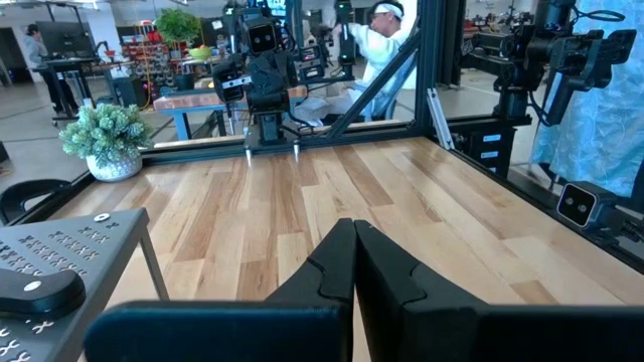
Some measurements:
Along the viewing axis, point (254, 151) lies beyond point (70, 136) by 15.7 cm.
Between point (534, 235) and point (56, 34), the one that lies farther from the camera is point (56, 34).
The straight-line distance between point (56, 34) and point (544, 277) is 587.6 cm.
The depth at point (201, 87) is 194.7 cm.
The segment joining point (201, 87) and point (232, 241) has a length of 176.3 cm.
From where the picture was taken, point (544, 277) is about 33.1 cm away.
